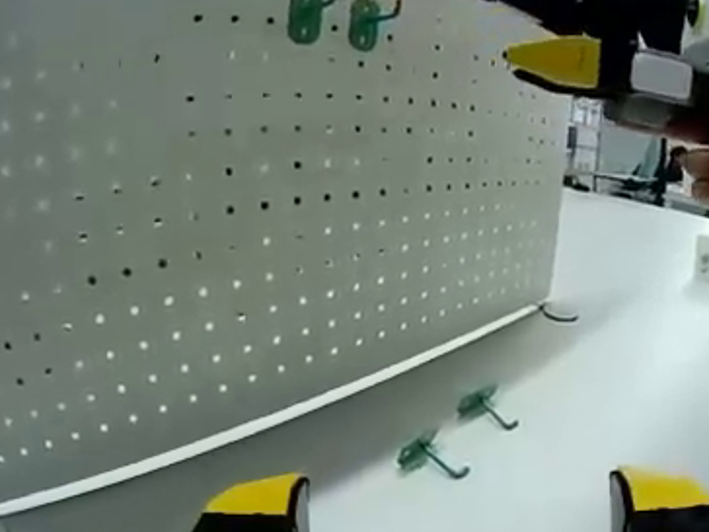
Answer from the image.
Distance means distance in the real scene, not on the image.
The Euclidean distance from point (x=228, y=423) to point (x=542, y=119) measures 45.7 cm.
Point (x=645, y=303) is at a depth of 52.4 cm.
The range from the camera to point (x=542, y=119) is 43.0 cm.
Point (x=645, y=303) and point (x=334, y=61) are 56.9 cm apart.
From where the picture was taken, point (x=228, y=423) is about 30.8 cm away.
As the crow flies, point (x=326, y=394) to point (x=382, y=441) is 7.9 cm.
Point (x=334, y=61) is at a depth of 28.0 cm.
